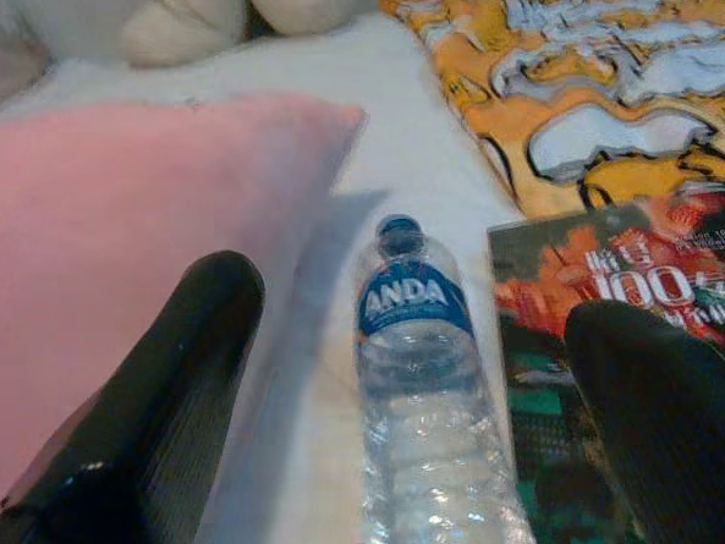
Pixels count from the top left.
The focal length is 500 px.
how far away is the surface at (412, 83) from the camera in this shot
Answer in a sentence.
The surface at (412, 83) lies at roughly 640 mm from the camera.
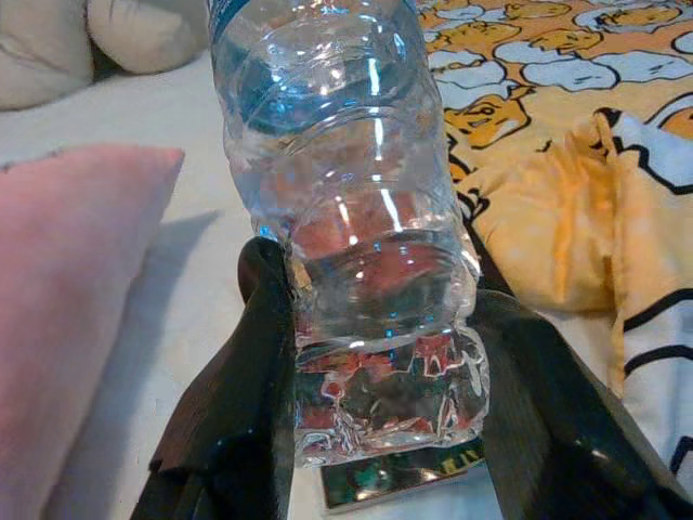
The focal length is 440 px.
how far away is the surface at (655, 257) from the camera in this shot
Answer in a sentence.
The surface at (655, 257) lies at roughly 232 mm from the camera.
